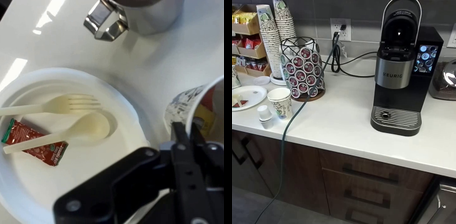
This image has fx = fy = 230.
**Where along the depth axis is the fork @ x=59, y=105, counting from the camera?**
That's 0.293 meters.

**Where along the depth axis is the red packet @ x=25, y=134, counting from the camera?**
That's 0.309 meters.

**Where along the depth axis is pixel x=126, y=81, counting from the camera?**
That's 0.278 meters.

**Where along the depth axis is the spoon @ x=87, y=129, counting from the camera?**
That's 0.291 meters.

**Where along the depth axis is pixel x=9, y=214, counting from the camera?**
That's 0.355 meters.

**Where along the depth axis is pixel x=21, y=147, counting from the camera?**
That's 0.312 meters.

